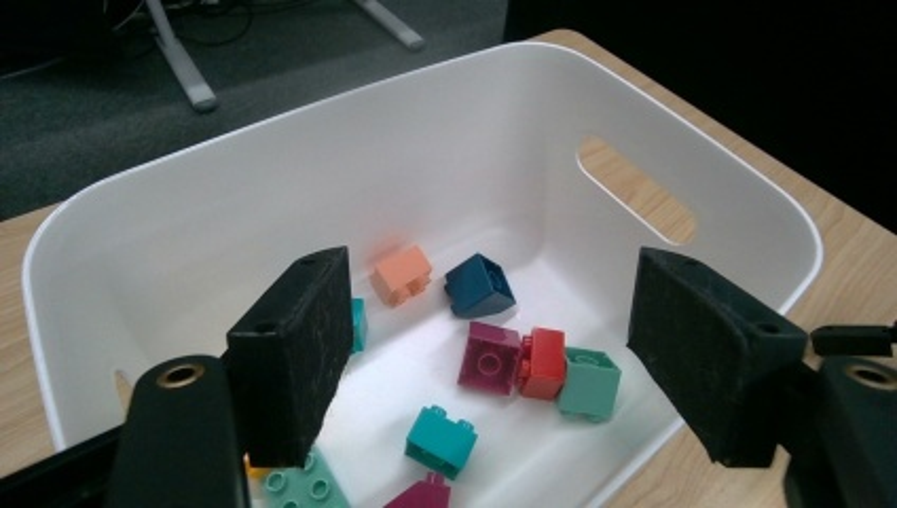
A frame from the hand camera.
The distance from the camera to the mint brick at 589,384 comes out to 26 centimeters.
The span of the orange brick at 403,276 from edge to edge is 4 centimeters.
The breadth of the navy brick at 479,286 is about 4 centimeters.
To fit around the mint brick at 589,384, the fingers should spread 3 centimeters.
Of the orange brick at 403,276 and the teal brick at 443,441, the lower depth value goes to the teal brick.
In real life, the red brick at 544,360 is about 4 centimeters long.
The segment joining the teal brick at 443,441 and the mint brick at 589,384 has a length of 9 centimeters.
